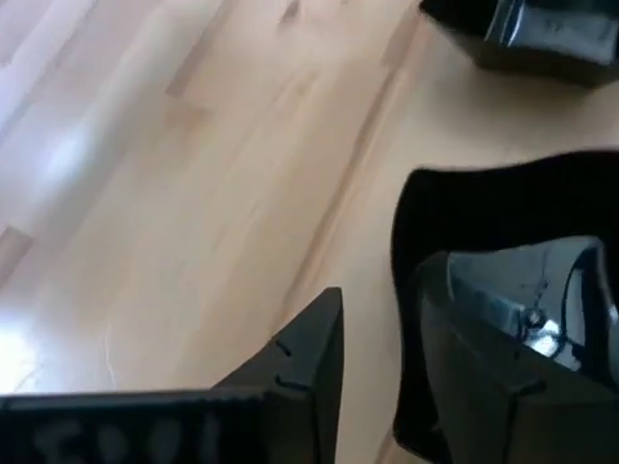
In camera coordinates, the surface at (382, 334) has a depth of 16.5 centimeters.
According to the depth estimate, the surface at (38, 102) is 26.1 centimeters from the camera.
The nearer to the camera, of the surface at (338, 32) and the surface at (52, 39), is the surface at (338, 32).
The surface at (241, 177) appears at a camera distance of 20.8 centimeters.
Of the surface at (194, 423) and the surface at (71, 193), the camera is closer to the surface at (194, 423).
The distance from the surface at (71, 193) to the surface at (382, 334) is 17.7 centimeters.
